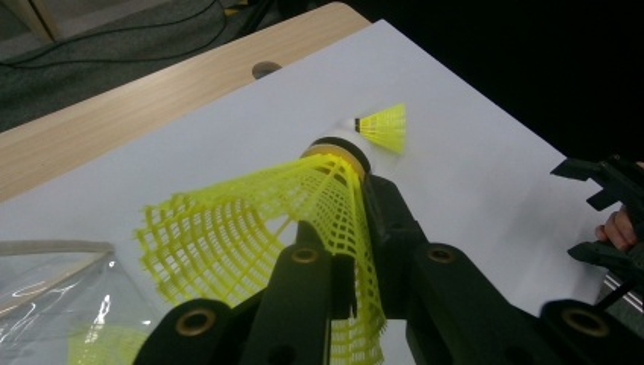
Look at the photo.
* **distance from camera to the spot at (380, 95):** 49.3 cm.
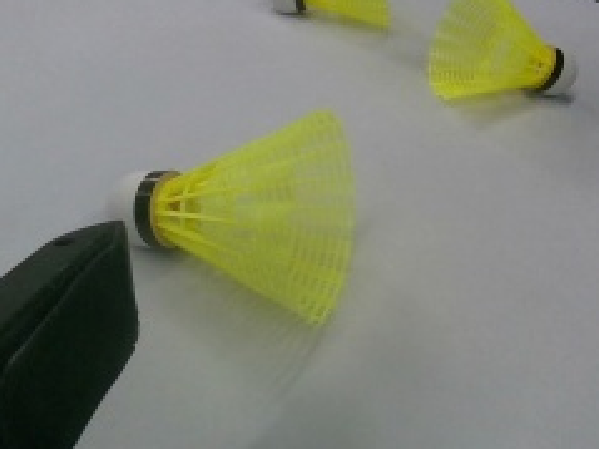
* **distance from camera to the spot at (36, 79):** 28.1 cm.
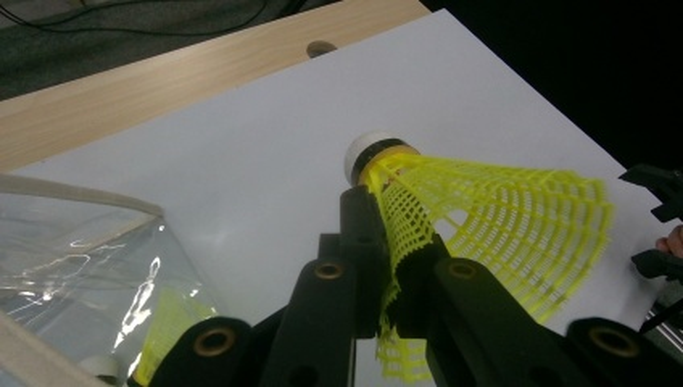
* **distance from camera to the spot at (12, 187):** 18.4 cm.
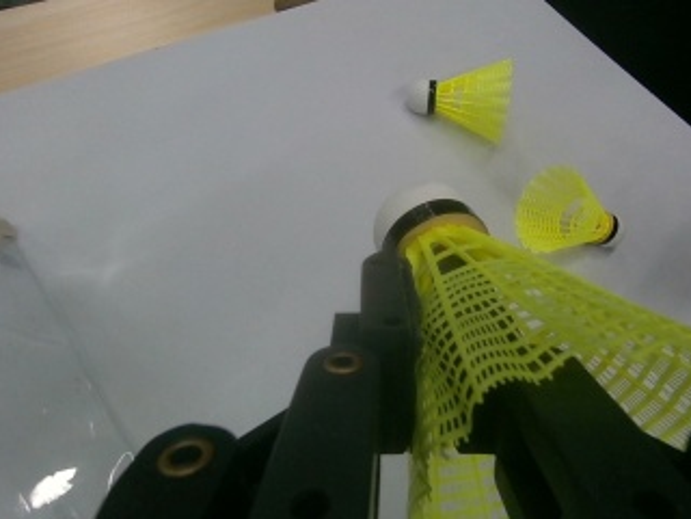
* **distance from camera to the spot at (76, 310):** 27.0 cm.
